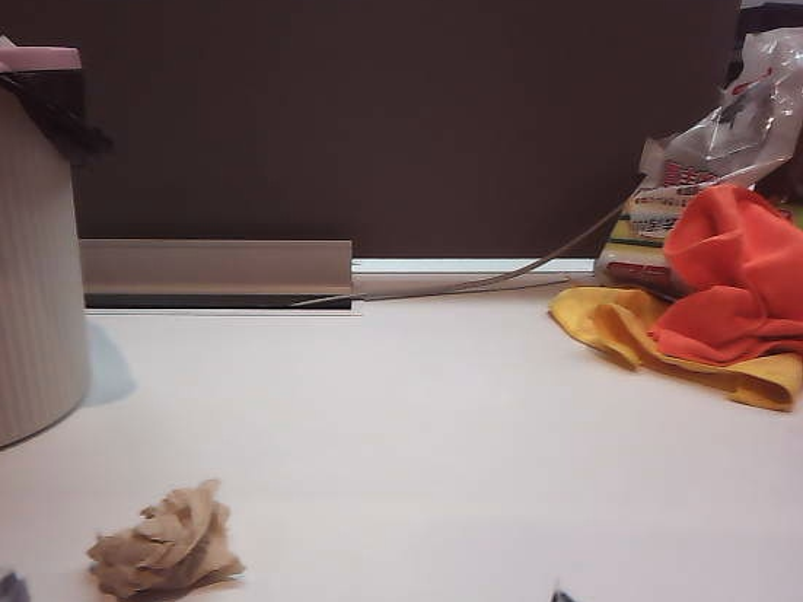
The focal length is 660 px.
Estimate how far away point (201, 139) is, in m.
0.780
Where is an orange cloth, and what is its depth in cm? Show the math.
Pixel: (735, 251)
Edge pixels: (727, 185), (727, 363)
Size in the image = 363 - 185 = 178 px
Real size ~ 16.8 cm
Distance from the camera = focal length * real size / size in the image = 660 * 16.8 / 178 = 62.3 cm
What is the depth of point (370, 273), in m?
0.845
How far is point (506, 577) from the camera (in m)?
0.352
